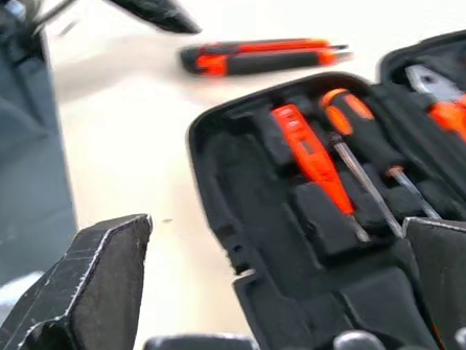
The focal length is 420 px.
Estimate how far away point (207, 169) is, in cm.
26.5
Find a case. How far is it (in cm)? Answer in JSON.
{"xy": [310, 285], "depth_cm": 22.6}
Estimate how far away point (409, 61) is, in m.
0.317
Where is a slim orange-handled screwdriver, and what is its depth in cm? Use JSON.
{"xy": [312, 158], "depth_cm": 26.7}
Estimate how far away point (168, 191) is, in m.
0.291
